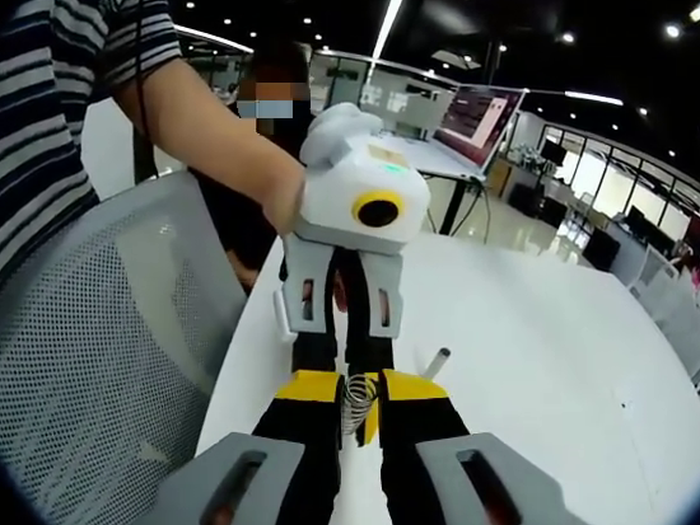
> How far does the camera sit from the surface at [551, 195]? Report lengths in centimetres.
About 395.0 centimetres from the camera.
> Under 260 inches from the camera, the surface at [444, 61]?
Yes
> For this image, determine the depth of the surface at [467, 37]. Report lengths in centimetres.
That's 303.4 centimetres.
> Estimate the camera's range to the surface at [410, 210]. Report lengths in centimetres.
The camera is 14.6 centimetres from the surface at [410, 210].
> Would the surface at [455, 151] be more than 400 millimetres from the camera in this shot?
Yes
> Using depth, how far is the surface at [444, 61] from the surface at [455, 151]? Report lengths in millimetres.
They're about 5396 millimetres apart.
